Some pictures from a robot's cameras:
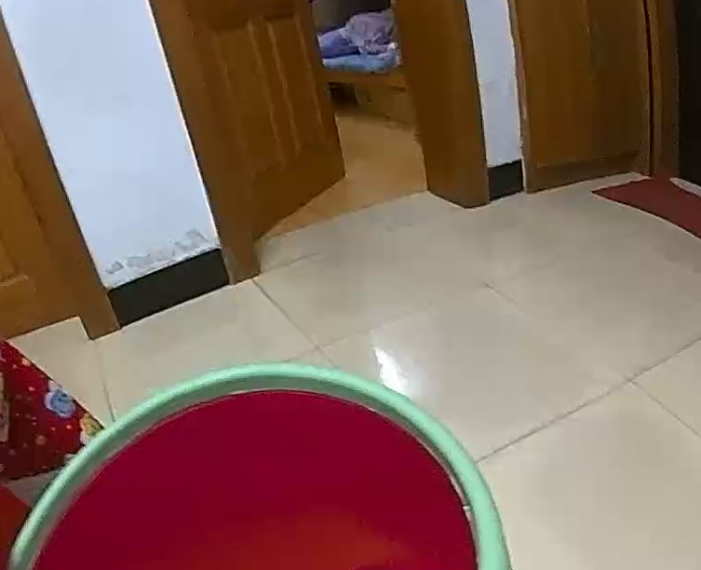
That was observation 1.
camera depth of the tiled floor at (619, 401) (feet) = 3.4
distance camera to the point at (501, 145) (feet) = 6.5
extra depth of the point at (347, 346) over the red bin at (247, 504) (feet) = 3.3
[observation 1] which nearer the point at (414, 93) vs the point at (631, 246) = point at (631, 246)
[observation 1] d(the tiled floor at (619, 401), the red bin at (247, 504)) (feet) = 3.1
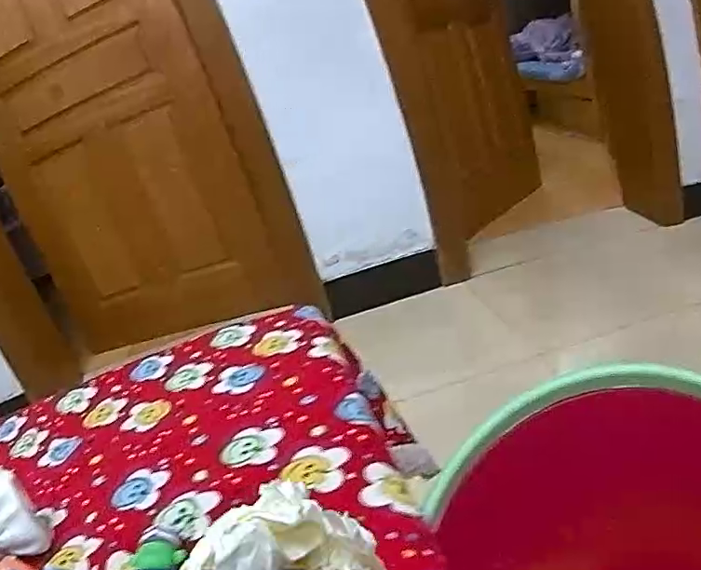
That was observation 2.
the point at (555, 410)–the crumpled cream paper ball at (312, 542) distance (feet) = 0.8
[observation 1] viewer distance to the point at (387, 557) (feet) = 1.1
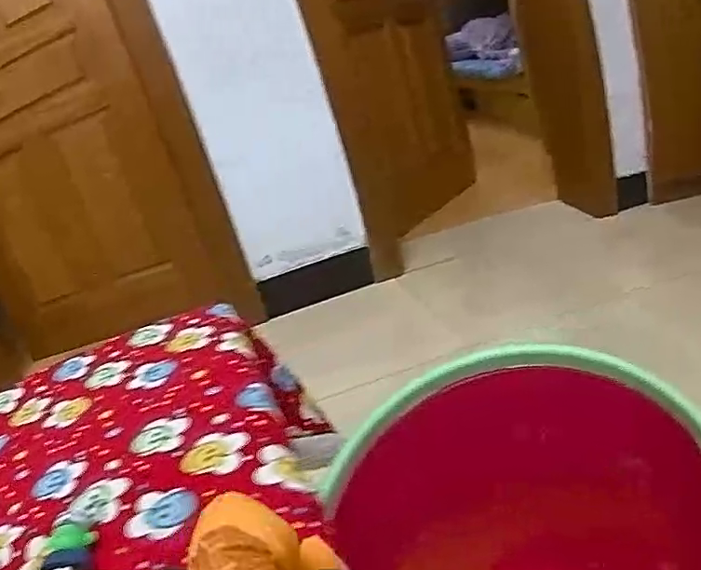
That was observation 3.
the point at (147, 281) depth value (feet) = 5.8
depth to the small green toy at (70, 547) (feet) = 0.8
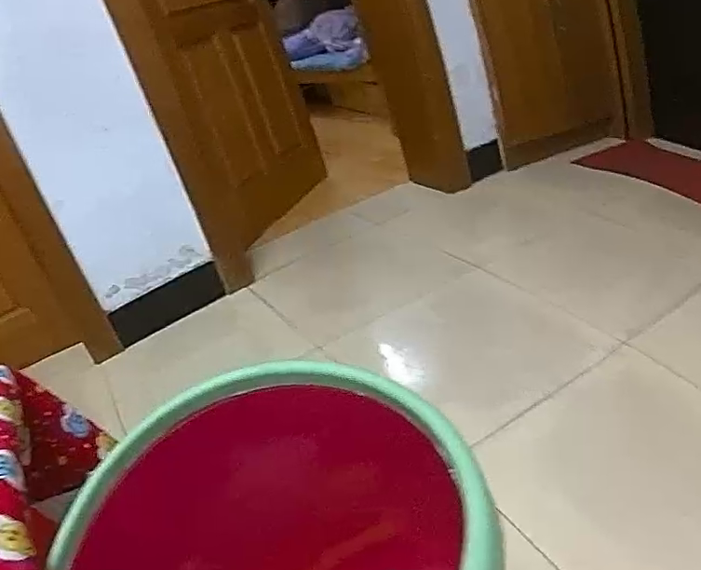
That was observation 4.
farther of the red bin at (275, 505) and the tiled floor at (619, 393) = tiled floor
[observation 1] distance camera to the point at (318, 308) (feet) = 4.9
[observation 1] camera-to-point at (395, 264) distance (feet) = 5.5
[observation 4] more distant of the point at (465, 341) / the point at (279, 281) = point at (279, 281)
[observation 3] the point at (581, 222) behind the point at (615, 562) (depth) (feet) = 5.2
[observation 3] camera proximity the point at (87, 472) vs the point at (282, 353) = point at (87, 472)
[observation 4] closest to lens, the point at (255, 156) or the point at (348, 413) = point at (348, 413)
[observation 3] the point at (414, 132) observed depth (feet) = 6.9
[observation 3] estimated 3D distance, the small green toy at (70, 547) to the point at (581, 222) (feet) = 6.5
